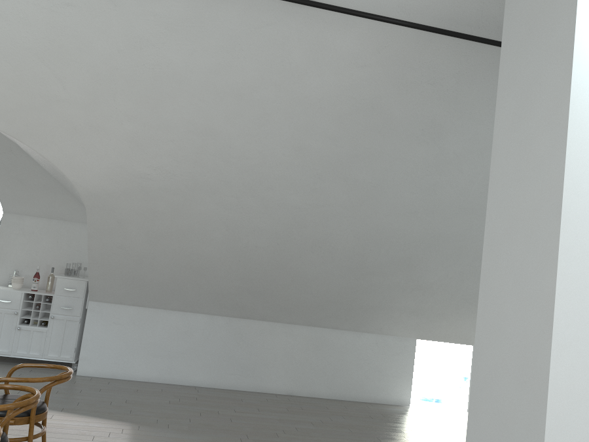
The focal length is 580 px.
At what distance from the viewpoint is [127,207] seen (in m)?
5.91

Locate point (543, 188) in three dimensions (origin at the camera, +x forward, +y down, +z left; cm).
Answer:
(305, -17, -130)

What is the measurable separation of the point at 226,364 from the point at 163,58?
14.2ft

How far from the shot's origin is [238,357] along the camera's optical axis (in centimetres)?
757

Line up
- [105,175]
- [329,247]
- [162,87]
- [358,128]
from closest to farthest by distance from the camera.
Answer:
[162,87] < [358,128] < [105,175] < [329,247]

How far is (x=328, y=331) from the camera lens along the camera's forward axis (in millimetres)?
7835

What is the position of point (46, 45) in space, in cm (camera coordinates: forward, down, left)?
(444, -137, 193)

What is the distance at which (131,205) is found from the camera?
5881 millimetres

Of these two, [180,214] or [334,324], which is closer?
[180,214]

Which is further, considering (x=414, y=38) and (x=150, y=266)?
(x=150, y=266)

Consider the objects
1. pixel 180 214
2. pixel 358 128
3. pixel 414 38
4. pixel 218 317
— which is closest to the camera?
pixel 414 38

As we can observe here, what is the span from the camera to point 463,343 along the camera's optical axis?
8.21 metres

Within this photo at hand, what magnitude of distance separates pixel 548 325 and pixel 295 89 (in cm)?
281

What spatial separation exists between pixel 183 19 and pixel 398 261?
3.72 meters

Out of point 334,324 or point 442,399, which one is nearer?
point 334,324

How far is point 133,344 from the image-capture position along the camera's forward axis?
730cm

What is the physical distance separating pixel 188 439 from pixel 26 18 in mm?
3774

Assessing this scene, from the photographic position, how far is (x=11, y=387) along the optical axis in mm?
3512

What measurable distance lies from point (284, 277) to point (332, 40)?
3.23m

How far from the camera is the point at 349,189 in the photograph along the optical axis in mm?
5771

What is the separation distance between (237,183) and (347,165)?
1.09 meters

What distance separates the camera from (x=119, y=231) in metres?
6.19

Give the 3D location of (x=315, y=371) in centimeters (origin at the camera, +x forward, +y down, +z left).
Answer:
(778, 199, -28)
